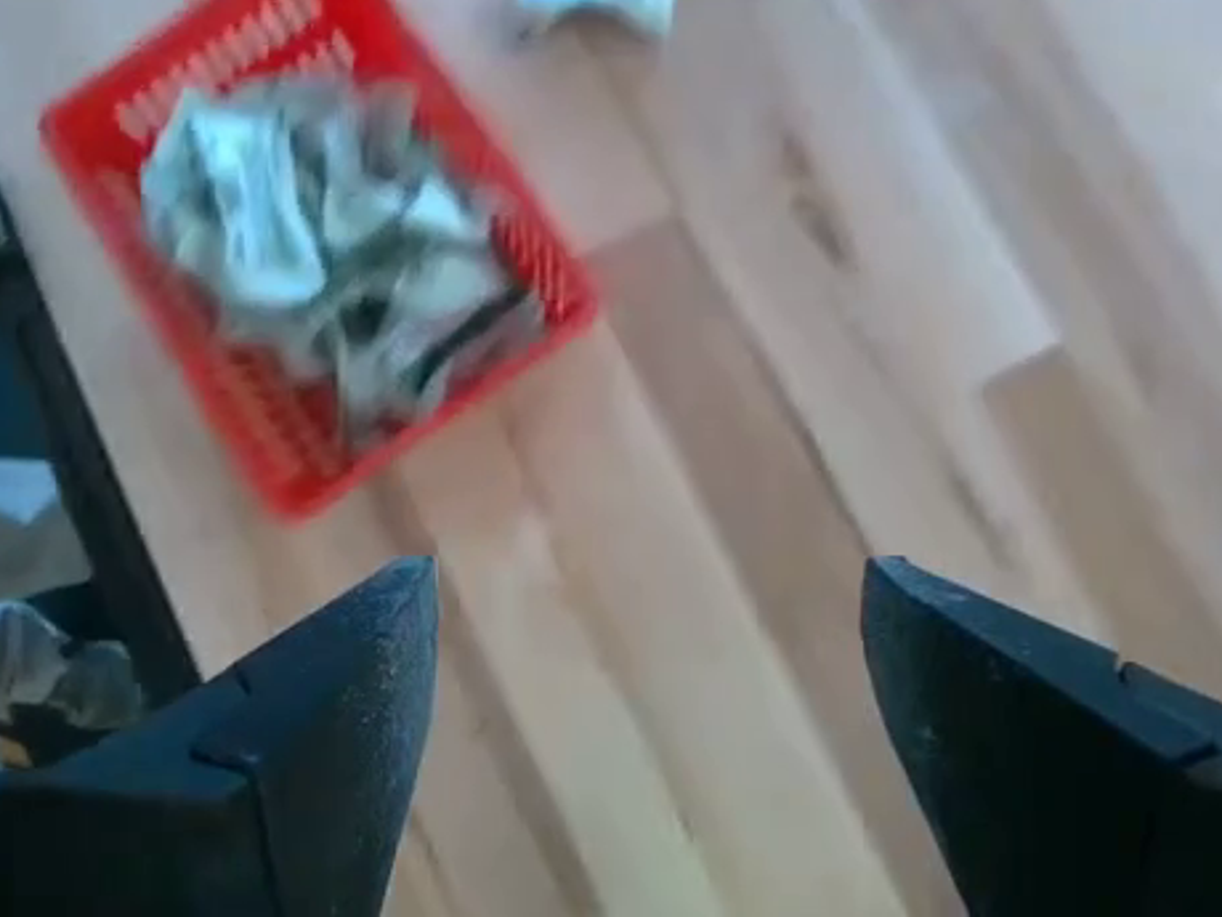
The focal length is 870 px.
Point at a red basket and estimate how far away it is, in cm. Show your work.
Pixel: (304, 14)
Opposite edges: (155, 326), (469, 112)
Apparent size = √((469 − 155)² + (326 − 112)²) = 380 px
True size ≈ 11.3 cm
Depth = focal length × true size / apparent size = 870 × 11.3 / 380 = 25.9 cm
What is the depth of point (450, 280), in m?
0.253
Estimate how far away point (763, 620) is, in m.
0.286
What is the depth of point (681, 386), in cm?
29.6
